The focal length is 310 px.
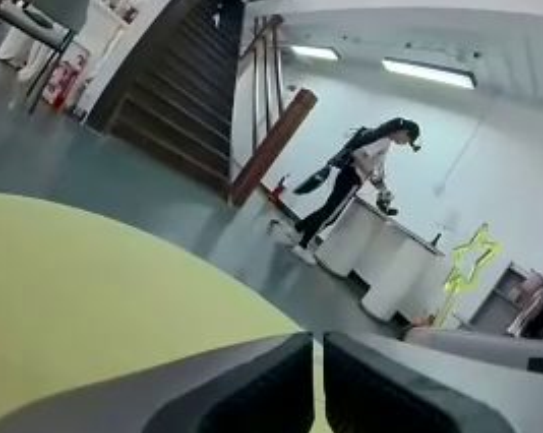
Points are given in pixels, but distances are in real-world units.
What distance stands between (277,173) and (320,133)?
0.86 meters

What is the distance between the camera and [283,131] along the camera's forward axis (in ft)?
8.52

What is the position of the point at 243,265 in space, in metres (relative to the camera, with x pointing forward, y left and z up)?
(1.773, 0.165, -0.280)

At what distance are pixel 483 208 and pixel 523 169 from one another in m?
0.50

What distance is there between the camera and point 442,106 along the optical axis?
2830 millimetres

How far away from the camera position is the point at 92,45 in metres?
1.85

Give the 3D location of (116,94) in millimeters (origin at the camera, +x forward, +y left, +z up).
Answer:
(1951, 1085, 816)

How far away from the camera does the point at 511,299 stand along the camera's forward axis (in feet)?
6.03

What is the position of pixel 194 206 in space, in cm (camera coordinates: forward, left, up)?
(206.4, 51.9, 6.5)

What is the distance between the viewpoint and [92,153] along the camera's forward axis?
1.64 m

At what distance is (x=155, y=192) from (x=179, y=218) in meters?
0.24

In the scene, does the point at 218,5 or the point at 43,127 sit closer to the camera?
the point at 43,127

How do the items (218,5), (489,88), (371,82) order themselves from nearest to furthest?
(489,88) → (371,82) → (218,5)

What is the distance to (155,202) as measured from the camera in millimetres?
1711

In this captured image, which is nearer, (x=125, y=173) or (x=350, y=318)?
(x=125, y=173)

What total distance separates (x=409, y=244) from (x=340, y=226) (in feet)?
2.29

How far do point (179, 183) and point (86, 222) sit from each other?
1977mm

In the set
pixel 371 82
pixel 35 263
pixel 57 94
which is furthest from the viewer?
pixel 371 82

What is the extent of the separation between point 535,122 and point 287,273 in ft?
8.35

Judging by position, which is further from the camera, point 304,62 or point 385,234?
point 304,62

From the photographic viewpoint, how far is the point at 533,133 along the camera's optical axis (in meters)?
2.07

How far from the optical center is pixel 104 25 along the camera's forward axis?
1.80m

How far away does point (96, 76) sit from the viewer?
1.81m
